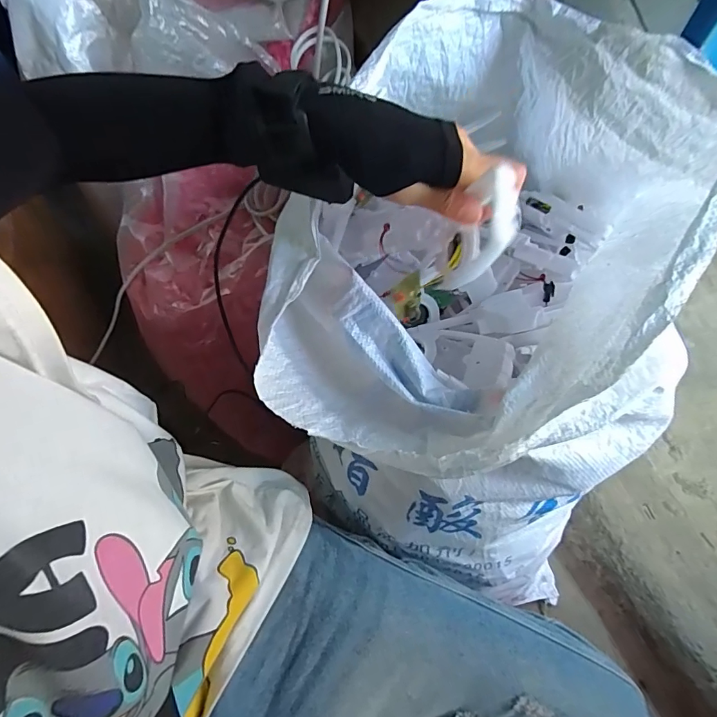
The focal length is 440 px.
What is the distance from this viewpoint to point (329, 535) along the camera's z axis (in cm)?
45.1

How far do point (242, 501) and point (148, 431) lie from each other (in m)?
0.118

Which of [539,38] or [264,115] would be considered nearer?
[264,115]

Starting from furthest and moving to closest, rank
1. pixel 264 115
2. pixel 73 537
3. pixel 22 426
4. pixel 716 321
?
1. pixel 716 321
2. pixel 264 115
3. pixel 73 537
4. pixel 22 426

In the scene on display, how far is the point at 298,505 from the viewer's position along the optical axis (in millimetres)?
460

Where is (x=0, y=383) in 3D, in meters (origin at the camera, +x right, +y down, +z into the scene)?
(-0.151, 0.011, 0.185)

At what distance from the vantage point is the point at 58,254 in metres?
0.899

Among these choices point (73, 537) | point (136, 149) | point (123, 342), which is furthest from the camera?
point (123, 342)

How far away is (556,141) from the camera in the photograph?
420 millimetres

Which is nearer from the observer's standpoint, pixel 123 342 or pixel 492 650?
pixel 492 650

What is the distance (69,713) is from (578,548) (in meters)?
0.778

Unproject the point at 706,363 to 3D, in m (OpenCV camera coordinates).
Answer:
(0.752, 0.012, 0.950)

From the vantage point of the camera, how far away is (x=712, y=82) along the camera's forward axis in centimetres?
28.1

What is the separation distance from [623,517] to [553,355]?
2.083 ft

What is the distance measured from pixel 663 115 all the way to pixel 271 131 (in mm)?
279

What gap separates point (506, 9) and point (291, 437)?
65.3cm

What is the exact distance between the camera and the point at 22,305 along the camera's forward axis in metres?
0.196

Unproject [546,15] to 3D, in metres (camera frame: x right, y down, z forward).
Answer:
(0.161, -0.295, 0.378)

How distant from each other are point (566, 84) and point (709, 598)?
800mm

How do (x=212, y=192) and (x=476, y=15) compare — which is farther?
(x=212, y=192)

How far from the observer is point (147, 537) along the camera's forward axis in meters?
0.262

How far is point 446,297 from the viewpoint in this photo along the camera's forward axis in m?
0.425

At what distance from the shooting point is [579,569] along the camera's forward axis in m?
0.768
